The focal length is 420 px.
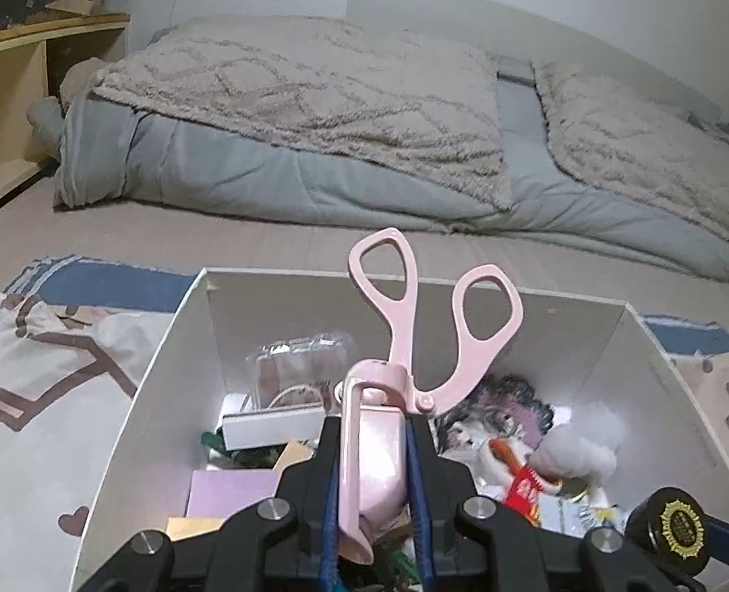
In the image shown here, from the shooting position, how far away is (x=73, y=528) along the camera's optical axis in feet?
0.61

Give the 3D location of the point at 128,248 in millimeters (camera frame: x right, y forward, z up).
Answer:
(-297, 461, 64)

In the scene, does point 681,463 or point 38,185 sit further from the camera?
point 38,185

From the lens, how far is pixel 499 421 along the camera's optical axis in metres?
0.28

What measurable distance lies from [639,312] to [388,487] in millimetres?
553

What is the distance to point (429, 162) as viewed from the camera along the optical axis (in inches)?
23.31

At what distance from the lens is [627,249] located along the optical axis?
0.63m

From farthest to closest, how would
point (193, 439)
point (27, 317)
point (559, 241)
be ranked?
1. point (559, 241)
2. point (27, 317)
3. point (193, 439)

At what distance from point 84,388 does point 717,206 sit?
3.436 ft

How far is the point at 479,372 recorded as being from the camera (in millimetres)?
135

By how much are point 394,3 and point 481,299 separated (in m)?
0.86

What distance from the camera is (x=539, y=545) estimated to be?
61 mm

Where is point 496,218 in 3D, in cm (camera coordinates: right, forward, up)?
(20.2, 61.2, 12.1)

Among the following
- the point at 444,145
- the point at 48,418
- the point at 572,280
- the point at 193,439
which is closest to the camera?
the point at 193,439

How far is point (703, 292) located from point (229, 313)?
30.80 inches

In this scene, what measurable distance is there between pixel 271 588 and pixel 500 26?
1.07 m

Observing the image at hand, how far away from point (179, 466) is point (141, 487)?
1.92 inches

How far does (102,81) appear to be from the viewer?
477mm

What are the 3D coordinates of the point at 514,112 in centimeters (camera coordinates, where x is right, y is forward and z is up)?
(30.6, 75.6, 38.2)

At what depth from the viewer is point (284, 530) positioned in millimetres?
71

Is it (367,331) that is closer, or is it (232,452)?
(232,452)

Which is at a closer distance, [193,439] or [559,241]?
[193,439]

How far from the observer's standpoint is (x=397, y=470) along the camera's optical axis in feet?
0.33
